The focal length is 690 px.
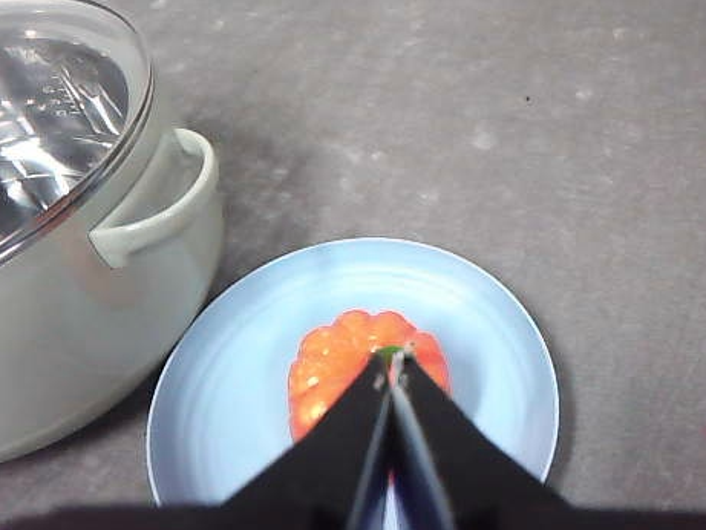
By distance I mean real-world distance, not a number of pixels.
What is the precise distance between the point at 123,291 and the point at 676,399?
27.2cm

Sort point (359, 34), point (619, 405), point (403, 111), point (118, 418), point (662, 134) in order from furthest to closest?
point (359, 34), point (403, 111), point (662, 134), point (118, 418), point (619, 405)

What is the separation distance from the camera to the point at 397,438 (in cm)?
10.9

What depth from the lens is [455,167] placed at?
1.532ft

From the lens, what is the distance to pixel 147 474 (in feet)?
1.18

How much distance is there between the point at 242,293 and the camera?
0.40 metres

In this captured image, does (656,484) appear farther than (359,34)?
No

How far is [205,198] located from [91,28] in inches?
5.76

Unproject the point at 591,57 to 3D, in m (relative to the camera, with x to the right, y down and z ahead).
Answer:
(0.185, -0.161, 0.521)

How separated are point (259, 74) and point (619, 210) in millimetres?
309

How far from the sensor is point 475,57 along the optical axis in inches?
21.37

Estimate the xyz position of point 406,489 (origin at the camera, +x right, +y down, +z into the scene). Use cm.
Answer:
(0.8, 3.3, 10.3)

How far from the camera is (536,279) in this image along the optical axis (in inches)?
15.69

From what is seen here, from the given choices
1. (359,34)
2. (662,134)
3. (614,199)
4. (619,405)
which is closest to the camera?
(619,405)

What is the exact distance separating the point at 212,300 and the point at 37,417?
12.1 cm

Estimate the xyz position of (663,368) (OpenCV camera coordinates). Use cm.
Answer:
(16.0, 5.3, 35.1)

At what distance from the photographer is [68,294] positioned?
30.4 cm

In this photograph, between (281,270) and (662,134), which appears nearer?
(281,270)

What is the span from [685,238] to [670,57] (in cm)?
18.1

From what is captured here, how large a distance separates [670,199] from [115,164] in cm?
32.1

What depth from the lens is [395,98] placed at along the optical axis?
0.52 m

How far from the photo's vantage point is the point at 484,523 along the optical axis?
6.4cm

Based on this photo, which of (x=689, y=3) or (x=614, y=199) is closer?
(x=614, y=199)
